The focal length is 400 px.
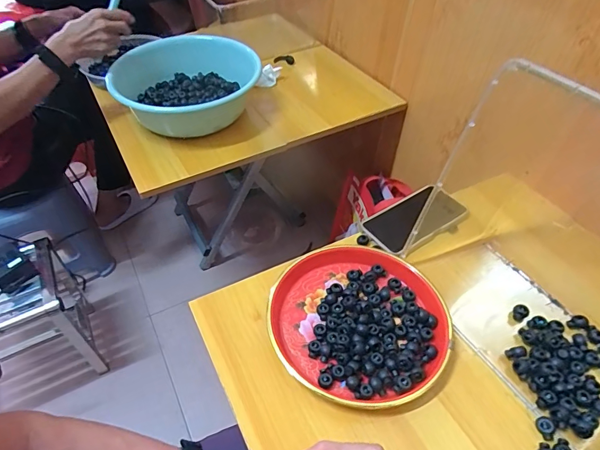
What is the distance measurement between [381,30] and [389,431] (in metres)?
0.821

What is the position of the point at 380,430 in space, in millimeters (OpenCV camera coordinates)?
(86, 226, 437)

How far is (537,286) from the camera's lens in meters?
0.570

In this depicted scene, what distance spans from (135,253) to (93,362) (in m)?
0.358

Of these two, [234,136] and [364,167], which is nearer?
[234,136]

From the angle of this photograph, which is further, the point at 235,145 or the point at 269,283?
the point at 235,145

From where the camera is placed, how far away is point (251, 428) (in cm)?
43.2

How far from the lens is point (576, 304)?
1.841ft

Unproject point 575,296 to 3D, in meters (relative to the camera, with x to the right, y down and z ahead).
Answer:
(0.367, 0.098, 0.569)

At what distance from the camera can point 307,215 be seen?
1.232m

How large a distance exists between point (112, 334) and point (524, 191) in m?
0.977

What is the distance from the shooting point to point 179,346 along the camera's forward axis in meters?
0.985

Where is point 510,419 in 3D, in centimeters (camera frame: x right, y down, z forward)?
(22.7, 21.4, 45.0)

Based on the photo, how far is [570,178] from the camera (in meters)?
0.656

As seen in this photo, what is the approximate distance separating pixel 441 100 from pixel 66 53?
712mm

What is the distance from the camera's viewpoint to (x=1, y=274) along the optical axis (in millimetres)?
715

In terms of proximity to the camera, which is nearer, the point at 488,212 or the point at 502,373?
the point at 502,373

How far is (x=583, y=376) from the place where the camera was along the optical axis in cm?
47.2

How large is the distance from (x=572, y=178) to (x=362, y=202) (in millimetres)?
444

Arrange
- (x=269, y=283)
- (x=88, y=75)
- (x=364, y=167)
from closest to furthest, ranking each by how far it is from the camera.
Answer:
1. (x=269, y=283)
2. (x=88, y=75)
3. (x=364, y=167)

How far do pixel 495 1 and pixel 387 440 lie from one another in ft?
2.149

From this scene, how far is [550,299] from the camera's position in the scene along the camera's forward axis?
55.6 cm

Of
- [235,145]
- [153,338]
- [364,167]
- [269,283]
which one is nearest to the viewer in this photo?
[269,283]
